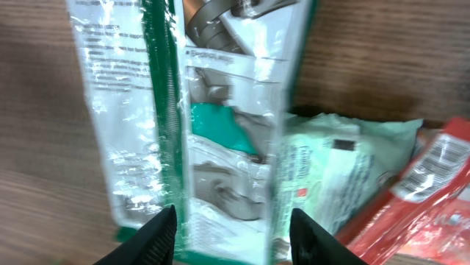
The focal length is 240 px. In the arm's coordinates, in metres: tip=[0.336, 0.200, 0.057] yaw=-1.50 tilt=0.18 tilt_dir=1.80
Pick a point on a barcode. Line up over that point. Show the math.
Barcode: at (438, 166)
Going straight down, the gripper lands at: (247, 158)
Gap right in the picture ≈ 0.081 m
Gap up in the picture ≈ 0.017 m (measured in the arm's xy plane; from this camera angle, the point appears below the landing spot)
Picture right, in the arm's axes = (cos(yaw), sin(yaw)) = (cos(-1.50), sin(-1.50)) = (0.071, -0.997)
Picture up, in the arm's axes = (-sin(yaw), cos(yaw)) = (0.997, 0.071)
Move = gap right × picture right + gap up × picture up = 0.081 × (0.071, -0.997) + 0.017 × (0.997, 0.071) = (0.023, -0.080) m
Goal = tip + move = (0.336, 0.200) + (0.023, -0.080) = (0.359, 0.120) m
Distance to move = √(0.023² + (-0.080)²) = 0.083 m
Already lined up (within 0.02 m)? 0.083 ≥ 0.02, so no
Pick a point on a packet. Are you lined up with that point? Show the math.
Packet: at (400, 212)
Going straight down, the gripper lands at: (247, 158)
Gap right in the picture ≈ 0.075 m
Gap up in the picture ≈ -0.008 m
Picture right, in the arm's axes = (cos(yaw), sin(yaw)) = (cos(-1.50), sin(-1.50)) = (0.071, -0.997)
Picture up, in the arm's axes = (-sin(yaw), cos(yaw)) = (0.997, 0.071)
Move = gap right × picture right + gap up × picture up = 0.075 × (0.071, -0.997) + (-0.008) × (0.997, 0.071) = (-0.003, -0.075) m
Goal = tip + move = (0.336, 0.200) + (-0.003, -0.075) = (0.333, 0.125) m
Distance to move = √((-0.003)² + (-0.075)²) = 0.075 m
Lined up (within 0.02 m)? 0.075 ≥ 0.02, so no
